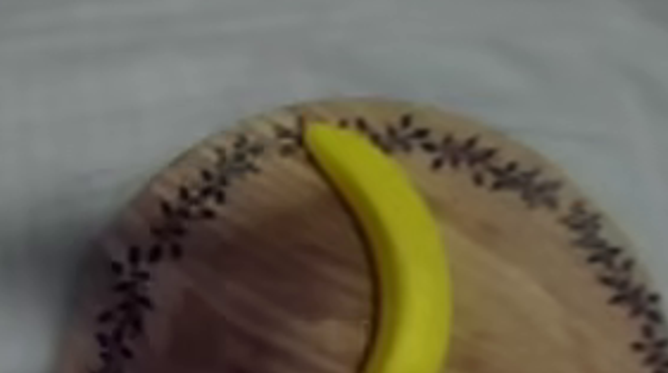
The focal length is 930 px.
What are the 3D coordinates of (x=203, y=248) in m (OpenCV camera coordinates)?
(-0.060, 0.027, 0.418)

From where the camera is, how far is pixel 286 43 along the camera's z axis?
0.462 m

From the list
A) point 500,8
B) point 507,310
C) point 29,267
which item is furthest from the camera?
point 500,8

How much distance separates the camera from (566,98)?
48.7 cm

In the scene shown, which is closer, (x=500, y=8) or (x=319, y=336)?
(x=319, y=336)

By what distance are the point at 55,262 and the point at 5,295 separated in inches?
1.09

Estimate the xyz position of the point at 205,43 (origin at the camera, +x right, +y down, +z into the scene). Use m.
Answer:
(-0.065, -0.070, 0.453)

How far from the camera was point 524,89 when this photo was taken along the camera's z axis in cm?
48.3

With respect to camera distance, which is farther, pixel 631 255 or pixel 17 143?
pixel 631 255

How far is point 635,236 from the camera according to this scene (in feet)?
1.543

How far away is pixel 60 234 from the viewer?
0.410 meters

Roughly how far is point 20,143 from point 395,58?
7.60 inches

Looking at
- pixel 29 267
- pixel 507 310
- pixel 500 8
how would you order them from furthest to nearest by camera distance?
pixel 500 8, pixel 507 310, pixel 29 267

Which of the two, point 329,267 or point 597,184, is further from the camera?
point 597,184

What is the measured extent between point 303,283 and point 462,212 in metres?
0.087

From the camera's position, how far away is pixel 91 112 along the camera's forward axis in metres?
0.430

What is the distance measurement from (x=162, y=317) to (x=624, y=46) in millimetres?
296

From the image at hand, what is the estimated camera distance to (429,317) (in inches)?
15.99

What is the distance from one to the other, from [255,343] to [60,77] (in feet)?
0.516

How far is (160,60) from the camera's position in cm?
44.5

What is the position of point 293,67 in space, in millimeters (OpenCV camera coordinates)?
(-21, -59, 459)

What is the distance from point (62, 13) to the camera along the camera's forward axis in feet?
1.446
